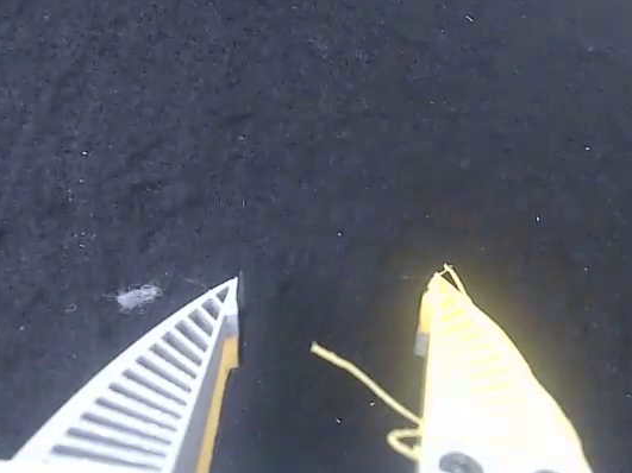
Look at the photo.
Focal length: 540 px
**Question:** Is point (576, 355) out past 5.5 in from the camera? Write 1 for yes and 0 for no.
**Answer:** 1

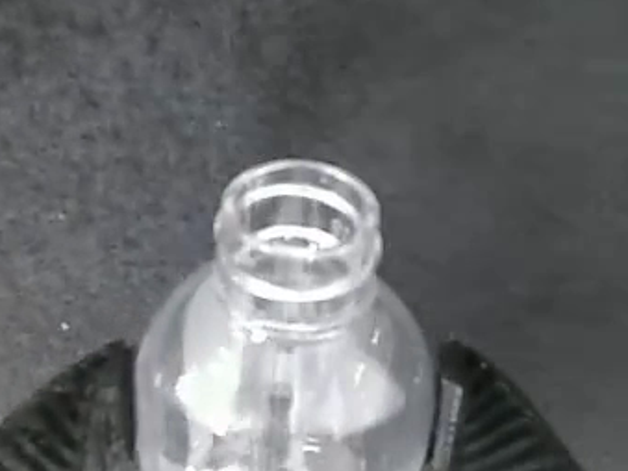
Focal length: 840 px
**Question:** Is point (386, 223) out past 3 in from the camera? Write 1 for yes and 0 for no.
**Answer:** 1

